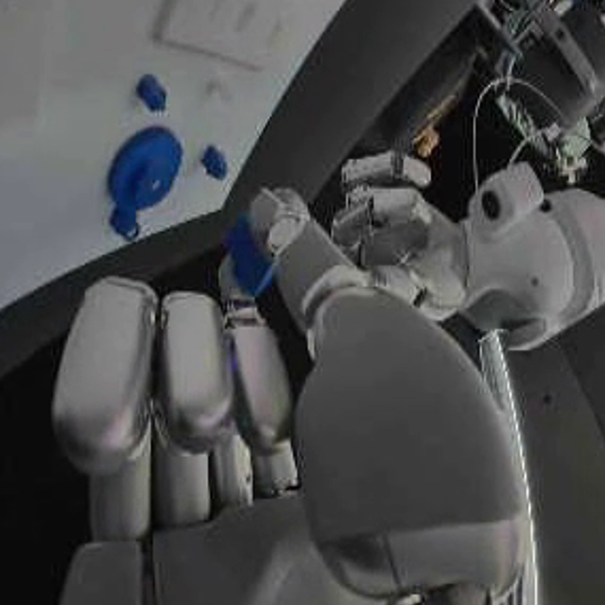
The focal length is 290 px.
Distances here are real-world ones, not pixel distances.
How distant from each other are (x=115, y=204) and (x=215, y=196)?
0.15 m

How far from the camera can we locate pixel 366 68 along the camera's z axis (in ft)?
1.21

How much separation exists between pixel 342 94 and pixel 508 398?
2092mm

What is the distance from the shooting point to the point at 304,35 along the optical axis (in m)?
0.21

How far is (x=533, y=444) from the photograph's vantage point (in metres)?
1.32

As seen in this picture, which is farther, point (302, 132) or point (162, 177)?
point (302, 132)

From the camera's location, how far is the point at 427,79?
1.04 metres

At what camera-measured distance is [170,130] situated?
184mm

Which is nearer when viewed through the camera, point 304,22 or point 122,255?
point 304,22

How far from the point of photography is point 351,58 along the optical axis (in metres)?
0.31

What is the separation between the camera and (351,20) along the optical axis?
0.25 meters

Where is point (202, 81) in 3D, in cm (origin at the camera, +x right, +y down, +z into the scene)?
(-7.0, -12.7, 17.5)

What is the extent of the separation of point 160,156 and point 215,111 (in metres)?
0.06

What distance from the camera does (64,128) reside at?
112 mm

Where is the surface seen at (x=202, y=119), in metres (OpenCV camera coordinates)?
(-0.080, -0.120, 0.207)

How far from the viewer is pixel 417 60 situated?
475 mm

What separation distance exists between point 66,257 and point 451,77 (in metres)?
1.44

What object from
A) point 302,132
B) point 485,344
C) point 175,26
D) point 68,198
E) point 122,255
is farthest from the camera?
point 485,344

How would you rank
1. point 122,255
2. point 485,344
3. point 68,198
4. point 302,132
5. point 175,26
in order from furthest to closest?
point 485,344, point 302,132, point 122,255, point 68,198, point 175,26

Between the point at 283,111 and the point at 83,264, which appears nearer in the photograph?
the point at 83,264

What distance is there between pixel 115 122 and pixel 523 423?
7.172ft

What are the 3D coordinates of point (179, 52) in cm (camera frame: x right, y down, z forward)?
(-7.4, -12.4, 14.1)

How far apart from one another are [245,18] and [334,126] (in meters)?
0.33
